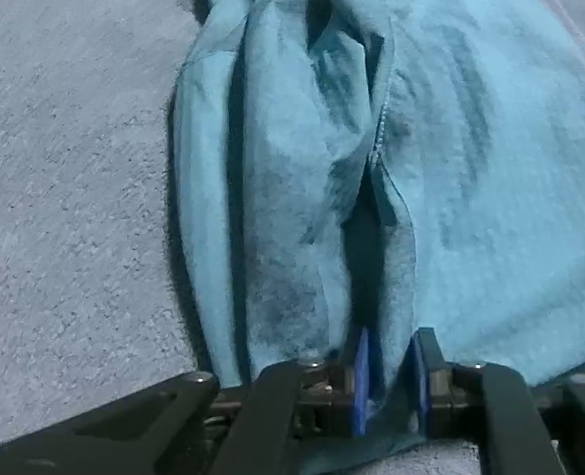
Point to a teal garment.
column 456, row 101

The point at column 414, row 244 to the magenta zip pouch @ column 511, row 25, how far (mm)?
No magenta zip pouch in view.

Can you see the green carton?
No.

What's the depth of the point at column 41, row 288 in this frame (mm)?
155

